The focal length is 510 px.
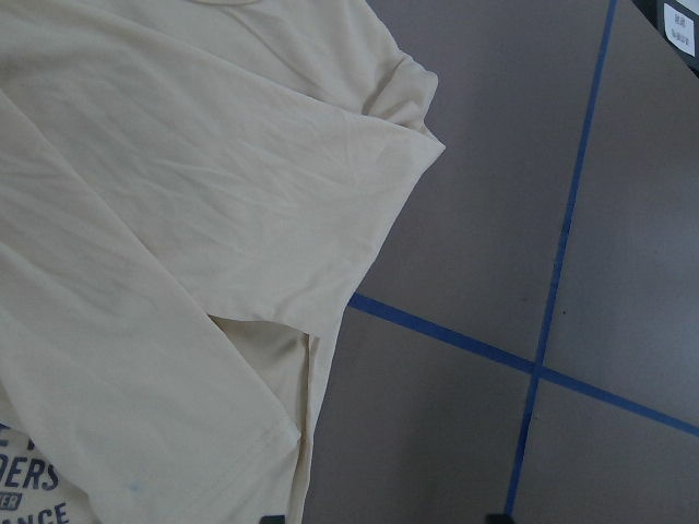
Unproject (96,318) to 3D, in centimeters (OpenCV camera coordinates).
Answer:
(-12.2, 2.6, 24.5)

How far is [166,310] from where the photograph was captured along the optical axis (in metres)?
0.263

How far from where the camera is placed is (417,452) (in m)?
0.353

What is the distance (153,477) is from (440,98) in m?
0.308

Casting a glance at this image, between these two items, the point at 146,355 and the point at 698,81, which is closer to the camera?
the point at 146,355

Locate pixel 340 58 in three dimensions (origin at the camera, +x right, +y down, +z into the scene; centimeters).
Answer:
(-0.6, -13.4, 32.8)

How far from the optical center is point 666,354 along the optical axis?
1.777 ft

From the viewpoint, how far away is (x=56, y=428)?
0.228 metres

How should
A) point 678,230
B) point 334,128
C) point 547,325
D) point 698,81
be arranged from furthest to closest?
point 698,81, point 678,230, point 547,325, point 334,128

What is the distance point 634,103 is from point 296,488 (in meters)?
0.495

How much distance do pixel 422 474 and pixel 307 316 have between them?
15.8 cm

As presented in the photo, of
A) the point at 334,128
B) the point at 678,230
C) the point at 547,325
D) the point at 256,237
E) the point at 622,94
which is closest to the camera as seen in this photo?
the point at 256,237

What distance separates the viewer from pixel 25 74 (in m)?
0.233

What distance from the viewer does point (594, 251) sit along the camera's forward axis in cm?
47.6

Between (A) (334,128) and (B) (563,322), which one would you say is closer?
(A) (334,128)

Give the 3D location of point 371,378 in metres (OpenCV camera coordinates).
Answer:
(0.014, 0.075, 0.334)

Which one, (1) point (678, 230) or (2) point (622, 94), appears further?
(1) point (678, 230)

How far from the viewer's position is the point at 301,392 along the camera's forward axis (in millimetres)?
305

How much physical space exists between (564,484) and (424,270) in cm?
24.2

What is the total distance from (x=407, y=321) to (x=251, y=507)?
5.97 inches

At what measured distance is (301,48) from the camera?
0.313 metres

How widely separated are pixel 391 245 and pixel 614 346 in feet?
0.925

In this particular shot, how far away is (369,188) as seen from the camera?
1.028 feet
